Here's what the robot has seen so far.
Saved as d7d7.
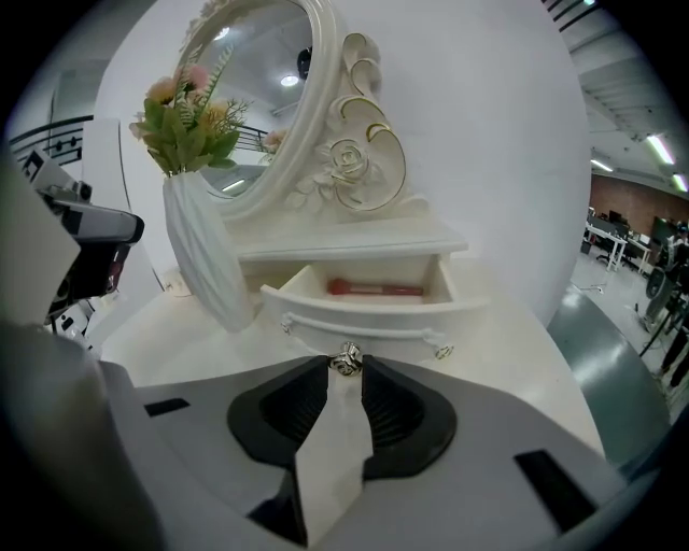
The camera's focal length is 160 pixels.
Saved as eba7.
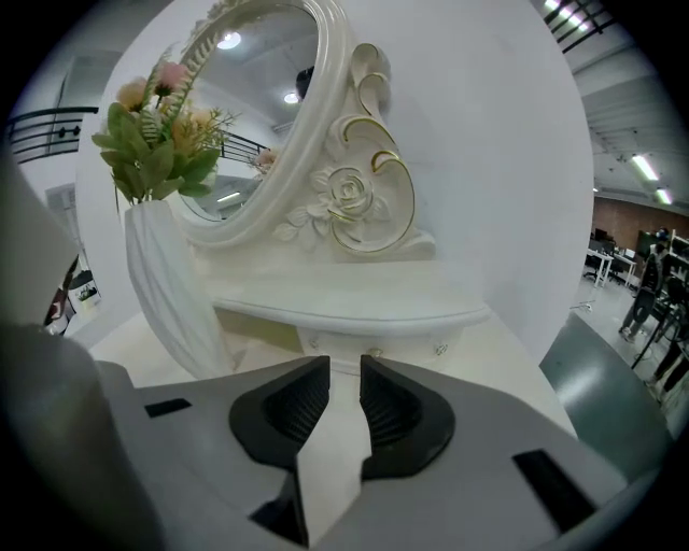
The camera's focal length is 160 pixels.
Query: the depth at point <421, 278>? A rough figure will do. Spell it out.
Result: Eighteen centimetres.
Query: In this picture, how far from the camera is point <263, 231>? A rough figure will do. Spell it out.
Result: Twenty-four centimetres.
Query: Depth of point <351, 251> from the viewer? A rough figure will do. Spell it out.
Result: Twenty-three centimetres.
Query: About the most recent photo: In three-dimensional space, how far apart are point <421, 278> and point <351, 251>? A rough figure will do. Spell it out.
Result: Ten centimetres.
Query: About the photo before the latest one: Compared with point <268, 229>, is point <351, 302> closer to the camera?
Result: Yep.
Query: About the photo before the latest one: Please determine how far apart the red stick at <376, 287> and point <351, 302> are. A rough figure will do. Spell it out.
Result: Four centimetres.
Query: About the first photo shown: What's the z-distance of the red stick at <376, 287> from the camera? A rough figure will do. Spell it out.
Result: Twenty centimetres.
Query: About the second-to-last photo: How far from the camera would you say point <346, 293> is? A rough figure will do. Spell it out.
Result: Twenty-one centimetres.
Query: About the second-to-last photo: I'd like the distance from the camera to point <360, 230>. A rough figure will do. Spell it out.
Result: Twenty-one centimetres.
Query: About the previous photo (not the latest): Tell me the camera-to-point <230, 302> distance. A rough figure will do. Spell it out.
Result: Eighteen centimetres.
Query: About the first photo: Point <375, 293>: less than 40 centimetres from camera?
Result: Yep.
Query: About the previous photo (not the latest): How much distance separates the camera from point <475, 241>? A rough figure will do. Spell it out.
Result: Twenty-four centimetres.
